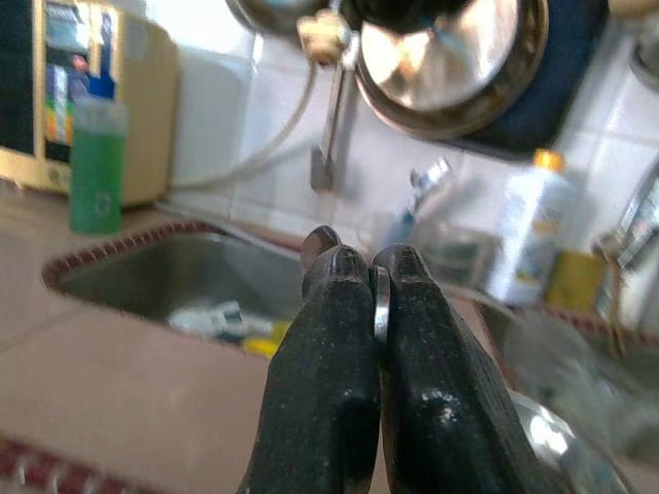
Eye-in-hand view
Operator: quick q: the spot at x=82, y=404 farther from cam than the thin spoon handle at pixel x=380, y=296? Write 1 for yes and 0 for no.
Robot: 1
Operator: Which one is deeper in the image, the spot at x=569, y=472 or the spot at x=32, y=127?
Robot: the spot at x=32, y=127
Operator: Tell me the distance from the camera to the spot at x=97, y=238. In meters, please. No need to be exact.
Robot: approx. 0.53 m
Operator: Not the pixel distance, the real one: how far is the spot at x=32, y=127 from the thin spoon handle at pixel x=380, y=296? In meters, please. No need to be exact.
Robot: approx. 0.70 m
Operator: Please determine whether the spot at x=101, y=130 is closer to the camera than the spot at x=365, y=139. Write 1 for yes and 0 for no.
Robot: 1
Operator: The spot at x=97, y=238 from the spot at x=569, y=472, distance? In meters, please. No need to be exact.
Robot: approx. 0.54 m
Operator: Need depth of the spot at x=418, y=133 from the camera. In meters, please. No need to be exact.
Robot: approx. 0.64 m
